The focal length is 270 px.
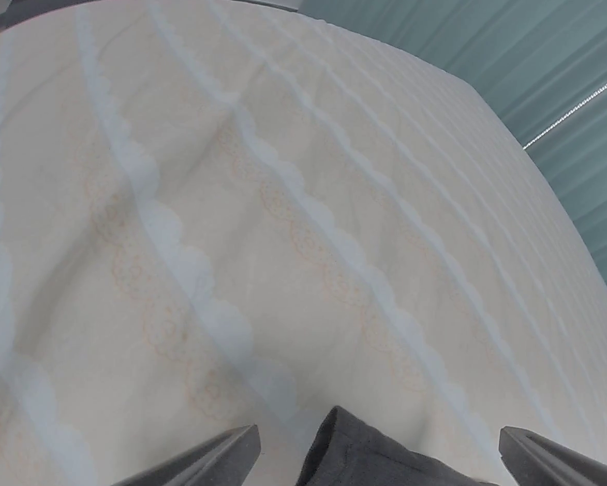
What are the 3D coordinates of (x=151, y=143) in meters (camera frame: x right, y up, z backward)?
(-0.087, 0.058, -0.149)

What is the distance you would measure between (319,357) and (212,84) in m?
0.210

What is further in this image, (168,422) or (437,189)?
(437,189)

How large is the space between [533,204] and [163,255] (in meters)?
0.616

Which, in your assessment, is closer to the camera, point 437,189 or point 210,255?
point 210,255

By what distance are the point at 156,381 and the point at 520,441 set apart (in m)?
0.129

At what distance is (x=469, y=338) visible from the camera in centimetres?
15.4

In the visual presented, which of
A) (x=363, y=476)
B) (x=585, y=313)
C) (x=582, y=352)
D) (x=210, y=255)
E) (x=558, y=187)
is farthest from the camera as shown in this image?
(x=558, y=187)

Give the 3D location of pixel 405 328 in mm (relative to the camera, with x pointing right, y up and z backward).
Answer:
(57, -48, -139)

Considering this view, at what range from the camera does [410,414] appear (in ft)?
0.362

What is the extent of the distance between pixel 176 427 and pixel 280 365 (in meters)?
0.048

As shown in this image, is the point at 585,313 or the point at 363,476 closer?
the point at 363,476

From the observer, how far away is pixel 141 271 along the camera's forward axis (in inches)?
4.30

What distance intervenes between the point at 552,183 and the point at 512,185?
87.9 cm

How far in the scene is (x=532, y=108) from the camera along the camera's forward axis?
87.9 cm

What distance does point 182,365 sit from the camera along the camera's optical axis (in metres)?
0.095

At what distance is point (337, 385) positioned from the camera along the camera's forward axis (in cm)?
10.9

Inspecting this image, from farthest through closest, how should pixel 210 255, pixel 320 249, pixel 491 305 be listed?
pixel 491 305, pixel 320 249, pixel 210 255

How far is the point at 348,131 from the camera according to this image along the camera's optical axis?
0.763ft

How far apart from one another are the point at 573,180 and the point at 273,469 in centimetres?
143.3

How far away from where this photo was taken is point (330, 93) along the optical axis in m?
0.264

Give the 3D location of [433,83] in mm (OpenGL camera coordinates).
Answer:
(268, 378, -537)

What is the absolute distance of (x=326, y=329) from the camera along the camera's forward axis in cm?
12.3
